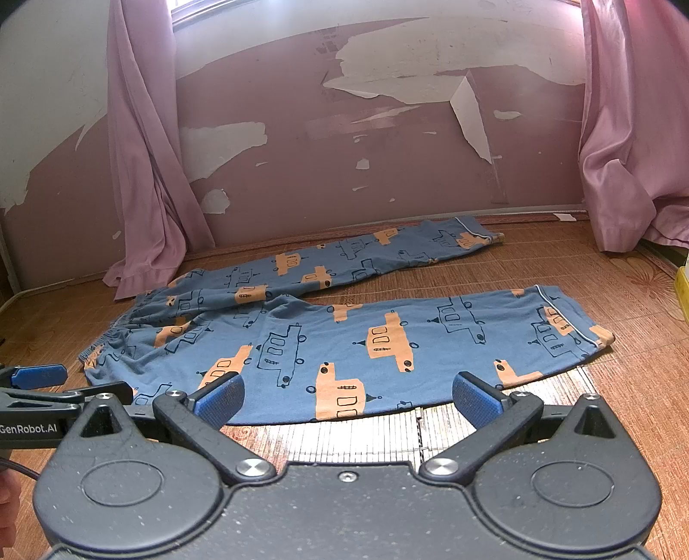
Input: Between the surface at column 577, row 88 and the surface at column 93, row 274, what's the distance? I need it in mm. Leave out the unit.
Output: 1375
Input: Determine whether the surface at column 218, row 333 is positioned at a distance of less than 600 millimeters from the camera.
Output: Yes.
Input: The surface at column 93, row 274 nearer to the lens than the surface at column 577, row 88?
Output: No.
